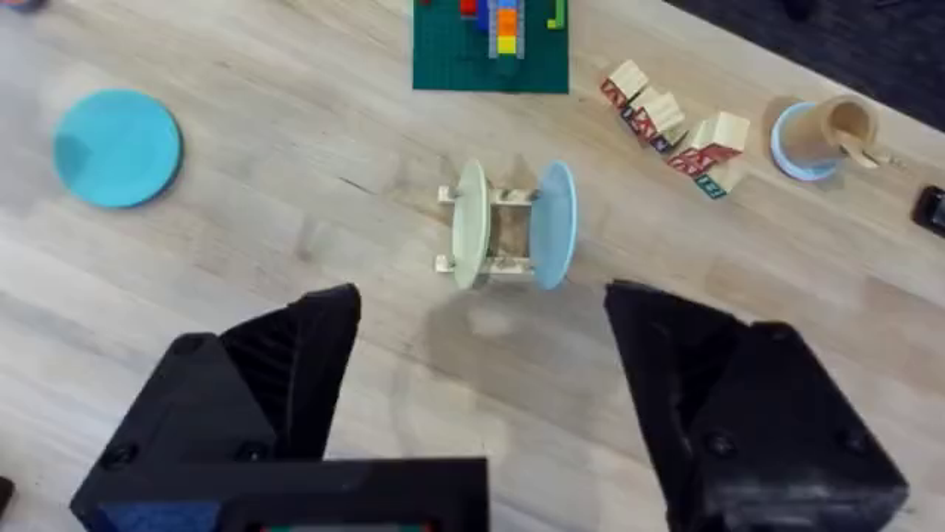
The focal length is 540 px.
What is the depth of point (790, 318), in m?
0.554
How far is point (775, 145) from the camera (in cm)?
55.6
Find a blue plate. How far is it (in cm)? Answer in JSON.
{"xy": [115, 148], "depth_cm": 51.6}
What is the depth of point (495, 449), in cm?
52.3
